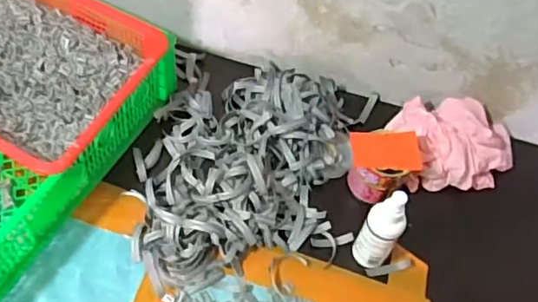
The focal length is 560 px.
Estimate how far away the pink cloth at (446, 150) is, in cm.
71.7
